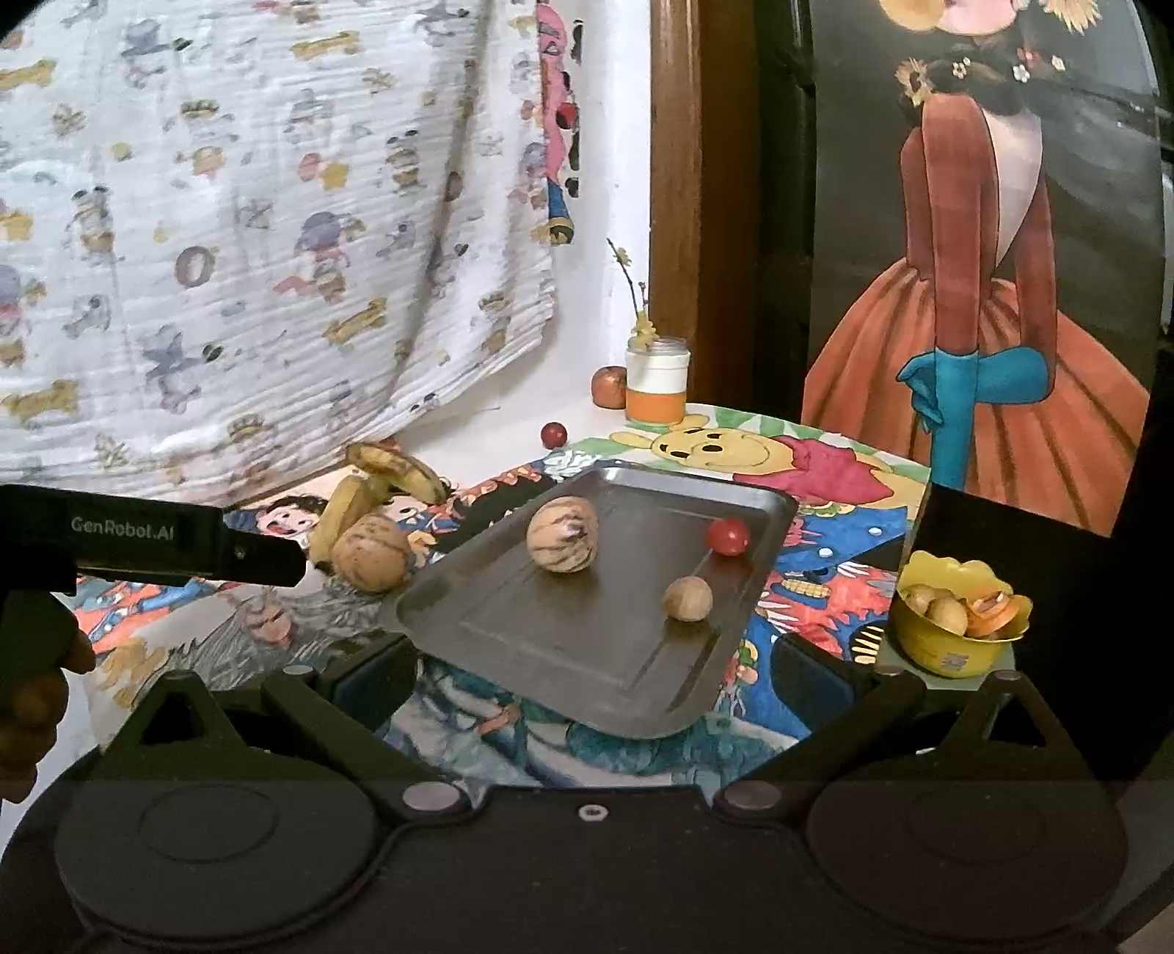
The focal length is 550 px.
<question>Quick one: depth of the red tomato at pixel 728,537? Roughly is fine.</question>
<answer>Roughly 39 centimeters.</answer>
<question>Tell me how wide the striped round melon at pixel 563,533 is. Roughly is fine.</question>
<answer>Roughly 5 centimeters.</answer>
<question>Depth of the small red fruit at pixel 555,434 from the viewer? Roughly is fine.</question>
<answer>Roughly 62 centimeters.</answer>
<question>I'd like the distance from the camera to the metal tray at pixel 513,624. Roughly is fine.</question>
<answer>Roughly 33 centimeters.</answer>
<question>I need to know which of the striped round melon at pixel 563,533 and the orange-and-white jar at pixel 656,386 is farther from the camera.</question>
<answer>The orange-and-white jar.</answer>
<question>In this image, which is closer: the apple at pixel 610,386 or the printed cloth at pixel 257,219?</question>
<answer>The printed cloth.</answer>
